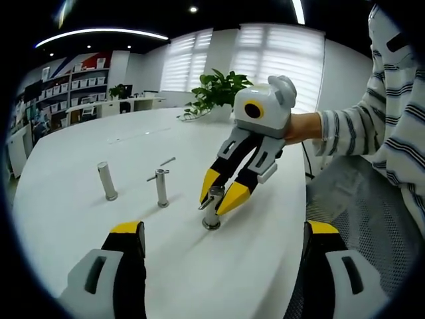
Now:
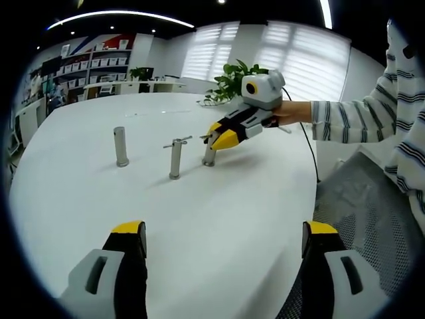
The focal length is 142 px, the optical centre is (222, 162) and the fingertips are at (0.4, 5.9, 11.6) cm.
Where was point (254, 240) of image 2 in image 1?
[250, 255]
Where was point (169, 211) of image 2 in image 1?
[162, 241]
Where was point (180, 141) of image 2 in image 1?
[162, 172]
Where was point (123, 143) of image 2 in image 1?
[108, 178]
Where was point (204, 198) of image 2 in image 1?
[194, 223]
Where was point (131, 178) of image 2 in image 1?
[121, 210]
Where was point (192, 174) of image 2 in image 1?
[180, 199]
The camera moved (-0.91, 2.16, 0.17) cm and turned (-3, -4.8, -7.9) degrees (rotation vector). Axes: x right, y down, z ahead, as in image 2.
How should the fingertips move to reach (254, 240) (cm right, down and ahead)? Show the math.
Same point in image 1: (250, 255)
Lens distortion: too large to triangulate
Estimated depth ≈ 15.4 cm
Right of the camera ≈ 4.0 cm
Down from the camera ≈ 9.8 cm
From the fingertips = (right, down, depth) − fingertips = (4.0, 9.8, 15.4) − (0.4, 5.9, 11.6) = (3.6, 3.9, 3.8) cm
If I closed now, would that point be between the fingertips? no
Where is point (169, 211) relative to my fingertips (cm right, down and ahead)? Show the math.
Same point in image 1: (162, 241)
Lens distortion: too large to triangulate
Estimated depth ≈ 16.0 cm
Right of the camera ≈ -6.6 cm
Down from the camera ≈ 6.1 cm
From the fingertips = (right, down, depth) − fingertips = (-6.6, 6.1, 16.0) − (0.4, 5.9, 11.6) = (-7.0, 0.2, 4.4) cm
If I closed now, would that point be between the fingertips? no
